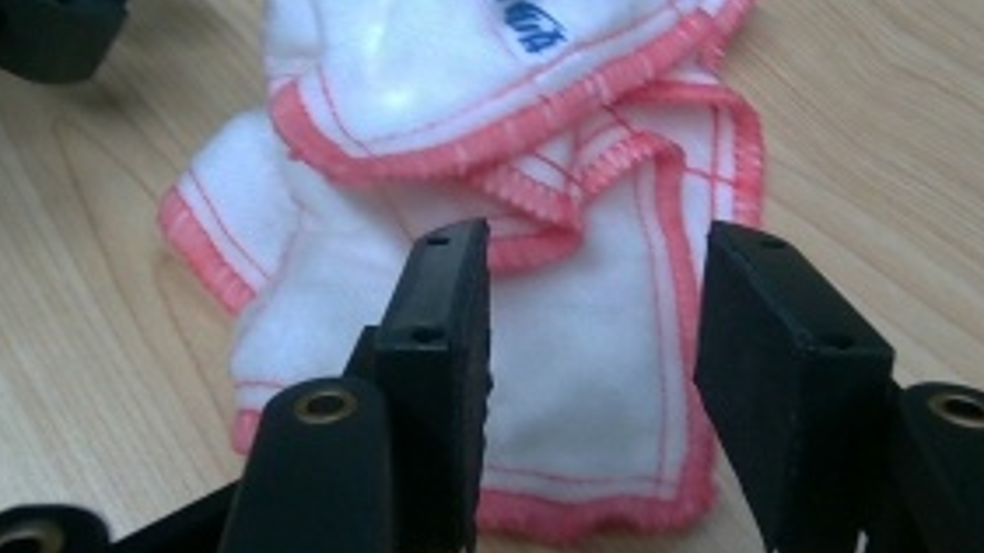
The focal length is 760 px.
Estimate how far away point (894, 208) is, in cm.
18.0
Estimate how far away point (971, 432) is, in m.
0.07
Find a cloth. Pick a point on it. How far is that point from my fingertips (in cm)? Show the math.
Where the fingertips would meet: pixel (580, 310), depth ≈ 11.2 cm
Cloth: pixel (499, 26), depth ≈ 14.2 cm
Ahead = object depth - fingertip depth = 14.2 - 11.2 = 3.0 cm
Right of the fingertips ≈ -1.3 cm
Down from the fingertips ≈ -5.1 cm
Distance = √(ahead² + right² + down²) = √(3.0² + (-1.3)² + (-5.1)²) = 6.1 cm
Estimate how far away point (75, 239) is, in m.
0.16
